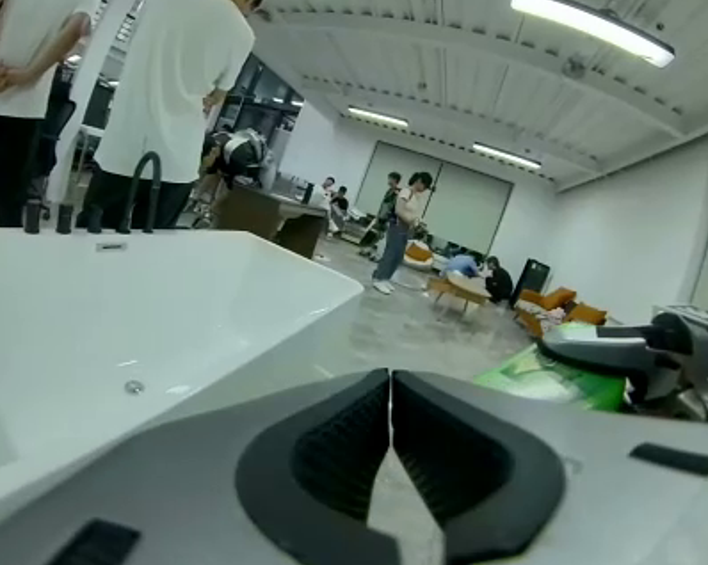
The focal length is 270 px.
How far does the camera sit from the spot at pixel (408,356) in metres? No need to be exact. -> Approximately 2.0 meters.
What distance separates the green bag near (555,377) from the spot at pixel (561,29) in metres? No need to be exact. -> Roughly 2.8 meters in a straight line.
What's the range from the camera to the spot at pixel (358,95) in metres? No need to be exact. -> It's about 4.0 meters away.
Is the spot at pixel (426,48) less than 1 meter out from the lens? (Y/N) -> N
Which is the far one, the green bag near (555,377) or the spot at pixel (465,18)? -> Farther: the spot at pixel (465,18)
